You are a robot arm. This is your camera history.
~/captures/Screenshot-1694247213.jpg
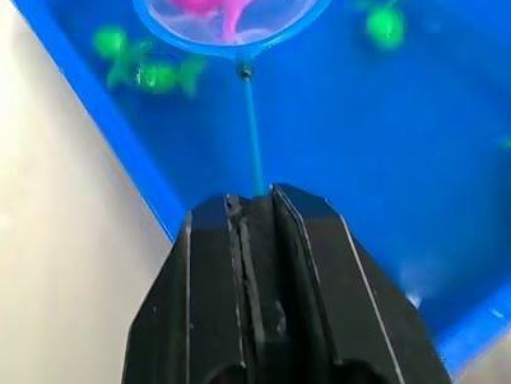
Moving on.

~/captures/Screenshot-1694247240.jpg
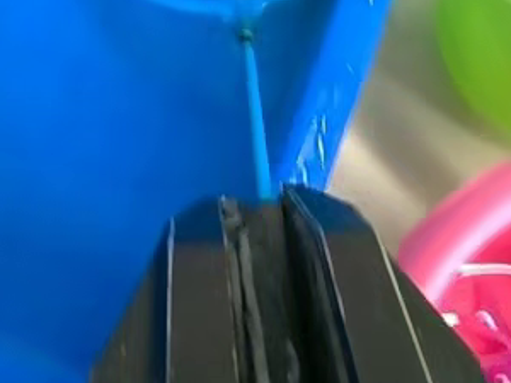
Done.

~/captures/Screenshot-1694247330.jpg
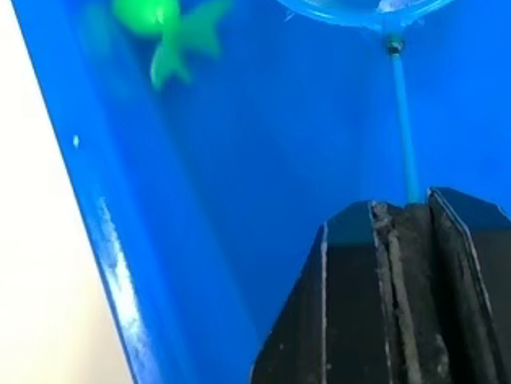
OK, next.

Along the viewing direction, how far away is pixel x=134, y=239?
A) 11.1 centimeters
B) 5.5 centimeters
A)
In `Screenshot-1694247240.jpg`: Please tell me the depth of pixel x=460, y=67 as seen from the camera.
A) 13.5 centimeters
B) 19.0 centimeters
B)
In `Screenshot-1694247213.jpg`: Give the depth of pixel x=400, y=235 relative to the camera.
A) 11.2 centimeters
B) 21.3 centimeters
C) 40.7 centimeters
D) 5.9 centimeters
B)
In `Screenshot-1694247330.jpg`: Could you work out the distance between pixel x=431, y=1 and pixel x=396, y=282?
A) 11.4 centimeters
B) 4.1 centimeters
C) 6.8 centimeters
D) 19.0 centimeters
A)
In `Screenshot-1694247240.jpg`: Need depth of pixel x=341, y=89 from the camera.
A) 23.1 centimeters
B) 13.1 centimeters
B)
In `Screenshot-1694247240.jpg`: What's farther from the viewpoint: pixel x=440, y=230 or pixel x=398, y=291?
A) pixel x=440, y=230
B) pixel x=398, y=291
A)
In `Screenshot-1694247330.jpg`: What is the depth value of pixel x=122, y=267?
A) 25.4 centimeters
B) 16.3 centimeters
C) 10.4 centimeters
C)
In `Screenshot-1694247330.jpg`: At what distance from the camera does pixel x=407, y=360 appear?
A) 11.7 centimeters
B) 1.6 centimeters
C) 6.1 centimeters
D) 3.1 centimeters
C)
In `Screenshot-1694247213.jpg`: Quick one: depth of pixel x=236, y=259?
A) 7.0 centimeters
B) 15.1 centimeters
A)
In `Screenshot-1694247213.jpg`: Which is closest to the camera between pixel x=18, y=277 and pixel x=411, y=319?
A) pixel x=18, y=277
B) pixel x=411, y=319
B)
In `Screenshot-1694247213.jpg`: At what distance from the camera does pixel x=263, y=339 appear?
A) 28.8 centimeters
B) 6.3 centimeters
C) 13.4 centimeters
B)
